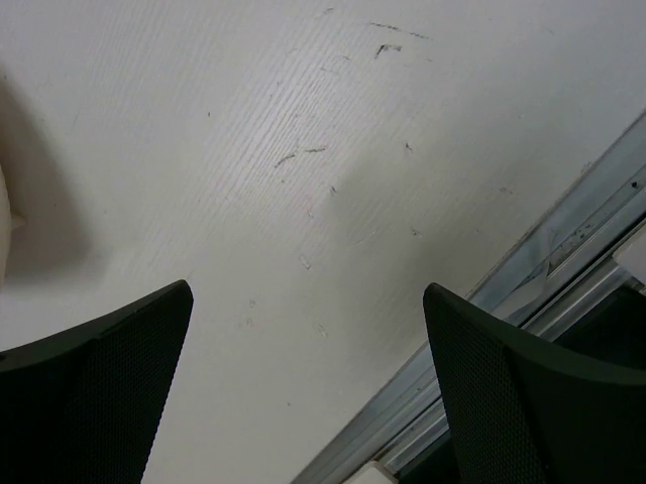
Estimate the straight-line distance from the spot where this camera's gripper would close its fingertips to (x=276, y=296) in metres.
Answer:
0.119

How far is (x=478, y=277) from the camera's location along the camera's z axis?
228 millimetres

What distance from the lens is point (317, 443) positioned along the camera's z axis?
0.286 m

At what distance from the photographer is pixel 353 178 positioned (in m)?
0.232

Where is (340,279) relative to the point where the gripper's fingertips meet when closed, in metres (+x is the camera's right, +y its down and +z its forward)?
(0.017, 0.003, 0.101)

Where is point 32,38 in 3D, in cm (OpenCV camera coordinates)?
(-19.5, -14.1, 26.3)

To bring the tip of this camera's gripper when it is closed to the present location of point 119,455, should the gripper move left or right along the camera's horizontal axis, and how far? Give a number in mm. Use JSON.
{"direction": "left", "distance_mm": 46}

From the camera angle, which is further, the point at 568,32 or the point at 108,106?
the point at 108,106

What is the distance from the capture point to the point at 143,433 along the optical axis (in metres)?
0.113

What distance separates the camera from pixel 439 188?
0.222 meters

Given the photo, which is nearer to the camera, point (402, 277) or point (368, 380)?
point (402, 277)

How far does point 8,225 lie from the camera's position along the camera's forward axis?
10.42 inches

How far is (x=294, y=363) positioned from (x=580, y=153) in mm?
212

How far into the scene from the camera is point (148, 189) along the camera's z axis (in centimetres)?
26.9

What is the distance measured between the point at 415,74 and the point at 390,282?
0.119 meters

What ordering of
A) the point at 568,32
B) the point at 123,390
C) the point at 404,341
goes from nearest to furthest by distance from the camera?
the point at 123,390, the point at 568,32, the point at 404,341

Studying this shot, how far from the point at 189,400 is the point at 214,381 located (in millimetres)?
32

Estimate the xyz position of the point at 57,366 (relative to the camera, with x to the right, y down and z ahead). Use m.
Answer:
(-0.052, 0.023, 0.077)

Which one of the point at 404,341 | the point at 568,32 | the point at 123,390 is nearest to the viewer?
the point at 123,390

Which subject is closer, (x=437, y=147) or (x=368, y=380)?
(x=437, y=147)

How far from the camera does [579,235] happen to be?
0.209m

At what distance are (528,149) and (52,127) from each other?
30.8 centimetres

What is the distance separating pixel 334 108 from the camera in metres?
0.225

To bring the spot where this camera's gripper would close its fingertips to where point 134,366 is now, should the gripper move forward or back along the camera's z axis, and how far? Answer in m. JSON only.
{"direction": "back", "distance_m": 0.042}

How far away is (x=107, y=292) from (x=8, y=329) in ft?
0.385

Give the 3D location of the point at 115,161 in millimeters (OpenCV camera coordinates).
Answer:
(-143, -60, 271)

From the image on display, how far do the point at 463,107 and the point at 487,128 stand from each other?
1.7 centimetres
